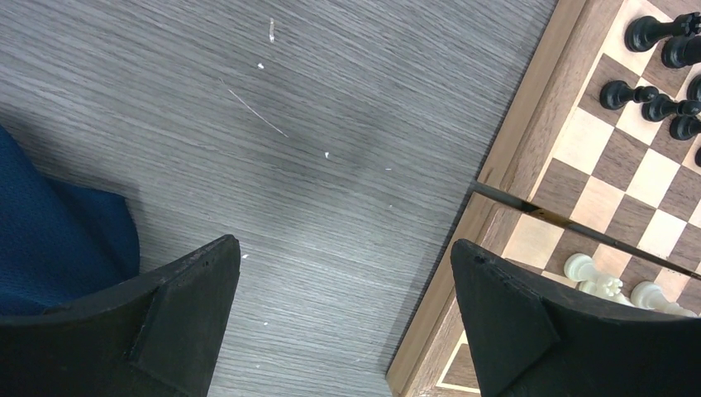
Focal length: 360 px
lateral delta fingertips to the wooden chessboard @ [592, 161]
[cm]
right by 14

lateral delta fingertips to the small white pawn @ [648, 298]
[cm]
right by 20

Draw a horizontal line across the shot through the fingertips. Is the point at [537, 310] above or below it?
below

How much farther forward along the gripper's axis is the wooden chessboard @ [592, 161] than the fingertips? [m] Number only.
0.07

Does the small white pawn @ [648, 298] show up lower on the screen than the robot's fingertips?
yes

